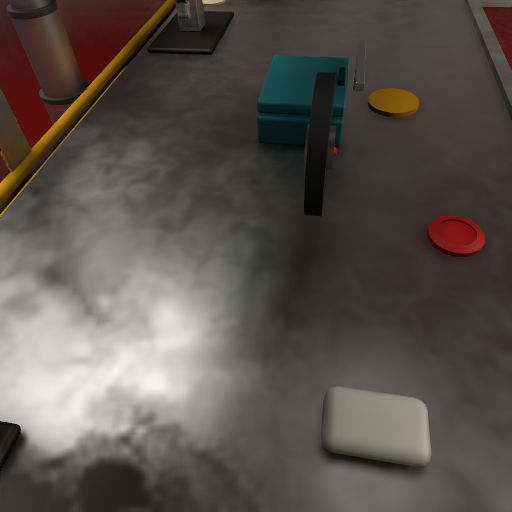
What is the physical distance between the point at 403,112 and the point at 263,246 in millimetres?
456

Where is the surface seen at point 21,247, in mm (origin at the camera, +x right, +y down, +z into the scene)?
(-369, -13, 679)

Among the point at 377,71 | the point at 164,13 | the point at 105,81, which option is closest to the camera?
the point at 377,71

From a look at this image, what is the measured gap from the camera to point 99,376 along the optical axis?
52.3cm

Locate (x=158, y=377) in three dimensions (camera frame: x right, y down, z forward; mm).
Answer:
(-117, 146, 518)

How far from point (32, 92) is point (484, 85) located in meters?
2.351

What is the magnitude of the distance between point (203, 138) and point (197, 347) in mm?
476

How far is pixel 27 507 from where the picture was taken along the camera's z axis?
1.411 feet

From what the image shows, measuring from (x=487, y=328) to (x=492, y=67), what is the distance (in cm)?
74.2

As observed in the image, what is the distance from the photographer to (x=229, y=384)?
508 mm

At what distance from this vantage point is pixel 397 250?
2.091 ft

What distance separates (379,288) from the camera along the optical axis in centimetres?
59.2

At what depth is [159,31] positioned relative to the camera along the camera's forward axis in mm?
1255

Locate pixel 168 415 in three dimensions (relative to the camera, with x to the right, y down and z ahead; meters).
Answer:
(-0.099, 0.180, 0.486)

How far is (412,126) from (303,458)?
0.674 meters

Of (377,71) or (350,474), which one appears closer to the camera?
(350,474)

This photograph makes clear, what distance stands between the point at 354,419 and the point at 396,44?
101.9 centimetres

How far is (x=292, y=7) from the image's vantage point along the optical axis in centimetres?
133.5

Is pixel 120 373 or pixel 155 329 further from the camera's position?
pixel 155 329

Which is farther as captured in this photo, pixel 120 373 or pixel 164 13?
pixel 164 13

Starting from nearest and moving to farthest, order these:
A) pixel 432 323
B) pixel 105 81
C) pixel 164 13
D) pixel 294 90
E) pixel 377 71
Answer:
pixel 432 323
pixel 294 90
pixel 377 71
pixel 105 81
pixel 164 13

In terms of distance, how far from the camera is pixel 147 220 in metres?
0.708

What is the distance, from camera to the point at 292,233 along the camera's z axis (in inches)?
26.44
